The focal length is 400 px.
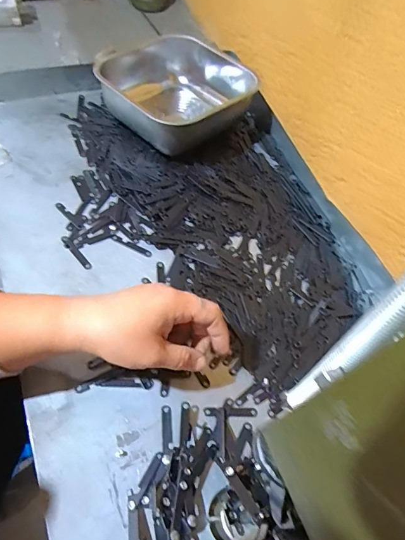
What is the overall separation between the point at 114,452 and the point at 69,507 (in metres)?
0.055

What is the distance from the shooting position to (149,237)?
0.473 m

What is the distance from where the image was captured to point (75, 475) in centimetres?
32.1

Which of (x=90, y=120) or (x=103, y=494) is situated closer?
(x=103, y=494)

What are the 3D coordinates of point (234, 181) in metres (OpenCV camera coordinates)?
(0.040, -0.115, 0.542)

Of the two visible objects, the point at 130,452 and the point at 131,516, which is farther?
the point at 130,452

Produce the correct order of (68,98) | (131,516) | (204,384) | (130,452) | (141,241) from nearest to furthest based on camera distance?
(131,516), (130,452), (204,384), (141,241), (68,98)

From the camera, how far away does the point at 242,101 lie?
0.511 m

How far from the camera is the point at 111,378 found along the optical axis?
370 millimetres

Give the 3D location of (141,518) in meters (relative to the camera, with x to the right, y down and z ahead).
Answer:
(-0.050, 0.204, 0.306)

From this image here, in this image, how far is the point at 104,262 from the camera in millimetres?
445

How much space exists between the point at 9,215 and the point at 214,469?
1.170 feet

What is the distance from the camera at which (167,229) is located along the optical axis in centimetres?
47.9

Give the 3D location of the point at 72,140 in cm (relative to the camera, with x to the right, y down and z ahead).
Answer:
(-18.2, -17.7, 55.1)

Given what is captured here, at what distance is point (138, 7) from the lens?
226.5 centimetres

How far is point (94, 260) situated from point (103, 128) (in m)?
0.227

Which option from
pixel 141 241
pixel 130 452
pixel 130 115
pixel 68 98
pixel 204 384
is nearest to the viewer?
pixel 130 452

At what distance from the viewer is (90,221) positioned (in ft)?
1.554

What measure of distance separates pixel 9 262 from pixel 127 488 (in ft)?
0.866

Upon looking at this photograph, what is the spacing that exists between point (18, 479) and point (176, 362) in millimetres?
418

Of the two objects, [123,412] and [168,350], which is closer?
[168,350]

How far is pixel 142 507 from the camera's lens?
311 millimetres

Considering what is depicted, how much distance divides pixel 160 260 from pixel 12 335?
0.680ft
